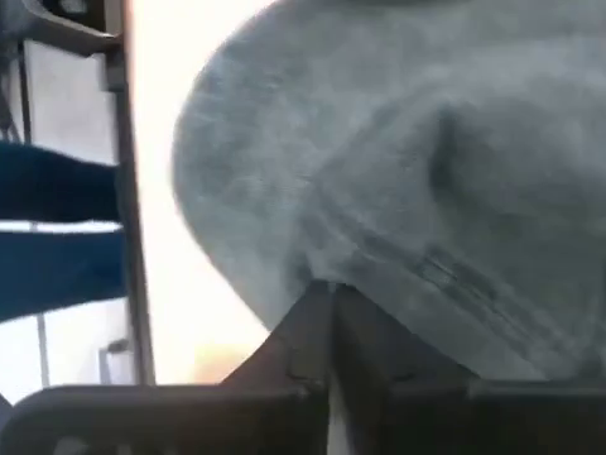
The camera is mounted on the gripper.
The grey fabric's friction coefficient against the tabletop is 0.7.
What's nearer the camera in this picture, the spot at (147, 105) or the point located at (460, 166)? -> point located at (460, 166)
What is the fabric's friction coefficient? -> The grey fabric's friction coefficient against the tabletop is 0.7.
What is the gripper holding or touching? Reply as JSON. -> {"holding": "unclear", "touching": "unclear", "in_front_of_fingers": "grey fabric item"}
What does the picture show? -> A blurry close-up shows a grey fabric item on a pale tabletop, with dark gripper fingers at the bottom edge.
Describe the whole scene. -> A soft grey fabric item with folds and a seam-like band lies on a pale tabletop, seen from just above dark gripper fingers. Beyond the table's edge on the left are dark blue shapes that look like trouser legs, over a light floor. The image is blurred.
